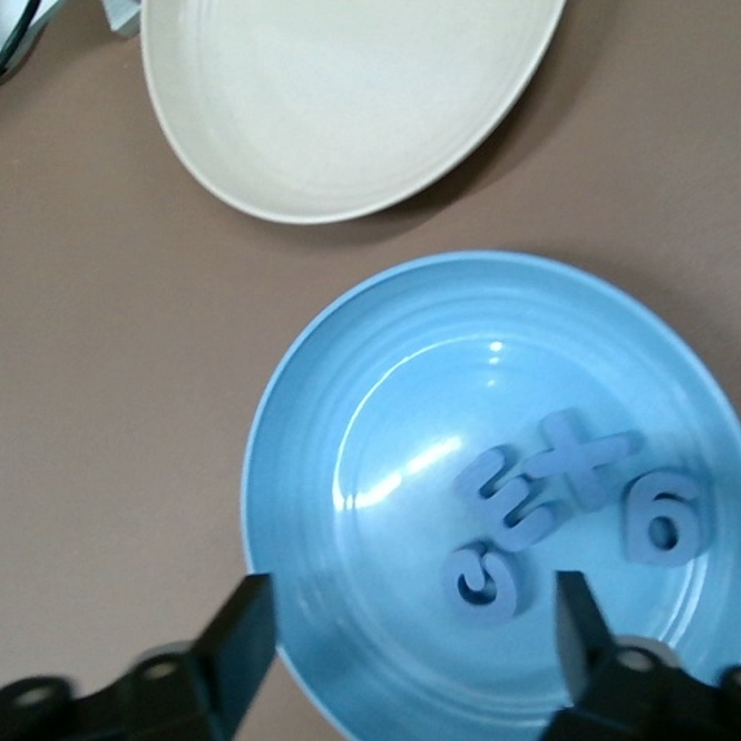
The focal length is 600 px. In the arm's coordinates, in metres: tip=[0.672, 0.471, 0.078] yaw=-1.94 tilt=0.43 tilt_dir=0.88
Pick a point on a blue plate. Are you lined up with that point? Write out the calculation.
Blue plate: at (483, 425)
Spot straight below the gripper: (495, 532)
Offset right in the picture ≈ -0.007 m
Offset up in the picture ≈ 0.040 m
Picture right, in the arm's axes = (cos(yaw), sin(yaw)) = (cos(-1.94), sin(-1.94)) = (-0.361, -0.933)
Picture up, in the arm's axes = (-sin(yaw), cos(yaw)) = (0.933, -0.361)
Move = offset right * picture right + offset up * picture up = -0.007 * (-0.361, -0.933) + 0.040 * (0.933, -0.361) = (0.040, -0.008) m
New position = tip + move = (0.672, 0.471) + (0.040, -0.008) = (0.712, 0.463) m
Length of the move = sqrt(0.040^2 + (-0.008)^2) = 0.041 m
Lined up (within 0.02 m)? 0.041 >= 0.02, so no
